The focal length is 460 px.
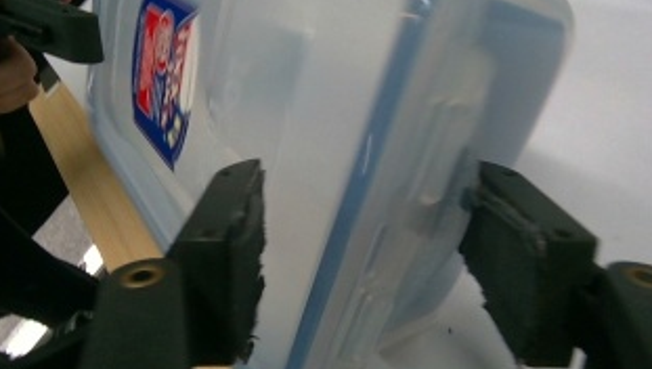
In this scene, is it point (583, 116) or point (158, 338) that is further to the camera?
point (583, 116)

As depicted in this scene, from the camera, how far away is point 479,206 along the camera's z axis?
0.089 m

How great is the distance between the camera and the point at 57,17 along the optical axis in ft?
0.596

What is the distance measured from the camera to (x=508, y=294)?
0.079 metres

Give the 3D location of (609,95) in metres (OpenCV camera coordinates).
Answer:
(0.103, -0.033, 0.164)

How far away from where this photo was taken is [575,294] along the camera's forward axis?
0.070 m

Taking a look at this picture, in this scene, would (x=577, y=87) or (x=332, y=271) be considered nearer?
(x=332, y=271)

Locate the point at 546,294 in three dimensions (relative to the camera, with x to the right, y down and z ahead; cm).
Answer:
(3.4, 1.7, 7.1)

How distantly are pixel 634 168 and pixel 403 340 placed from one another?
0.318ft

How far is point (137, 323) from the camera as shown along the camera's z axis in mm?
54

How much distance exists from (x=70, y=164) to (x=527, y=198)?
33.7 centimetres

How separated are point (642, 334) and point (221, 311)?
0.184 feet

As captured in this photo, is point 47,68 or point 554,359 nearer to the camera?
point 554,359

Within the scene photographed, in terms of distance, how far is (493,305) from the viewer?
0.277 ft

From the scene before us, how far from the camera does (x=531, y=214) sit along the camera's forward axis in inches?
3.00

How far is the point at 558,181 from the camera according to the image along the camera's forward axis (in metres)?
0.160

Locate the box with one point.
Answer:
(300,53)

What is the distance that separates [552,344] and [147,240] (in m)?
0.224
